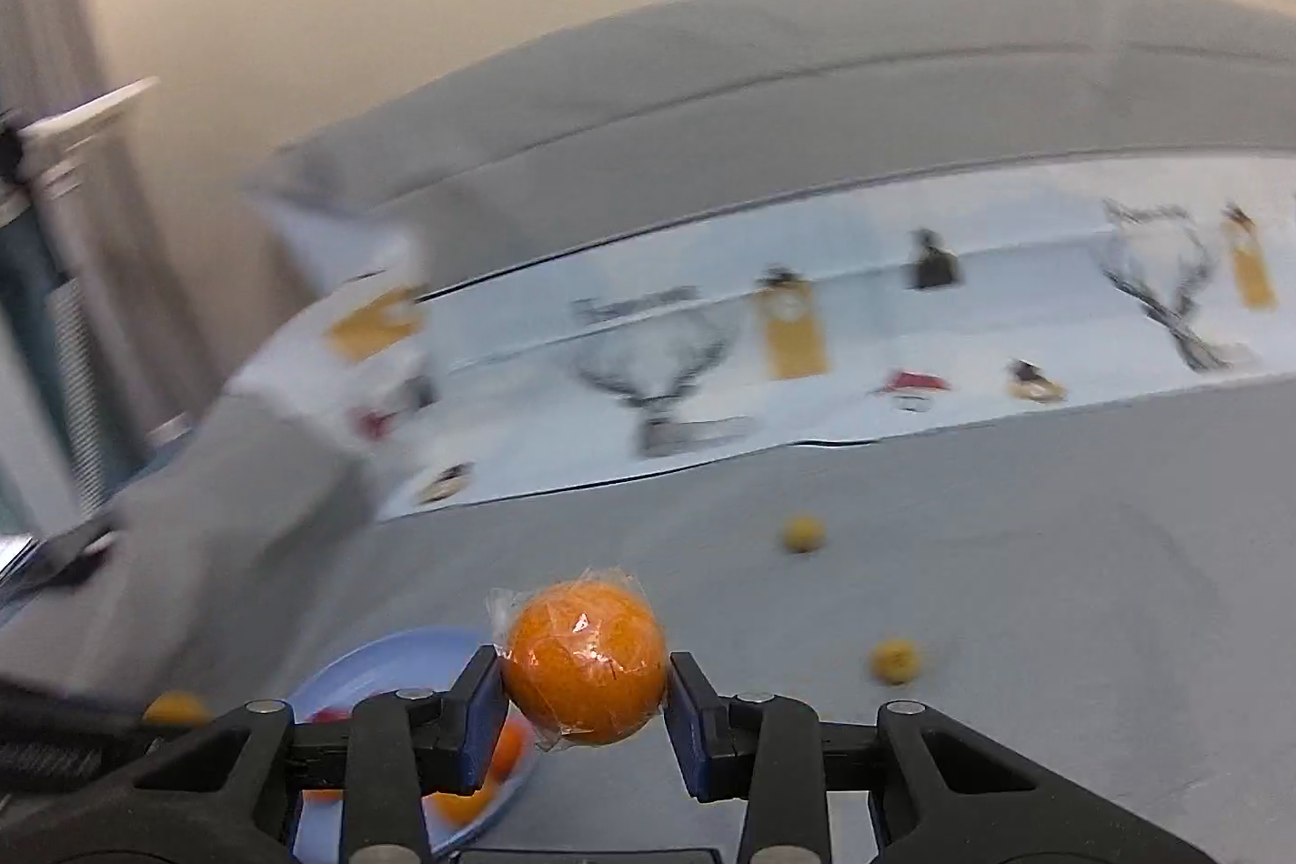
| depth to the plate near 435,655 | 467 mm |
| camera range to the orange fruit near 586,647 | 127 mm |
| the orange fruit near 586,647 grip opening | 31 mm |
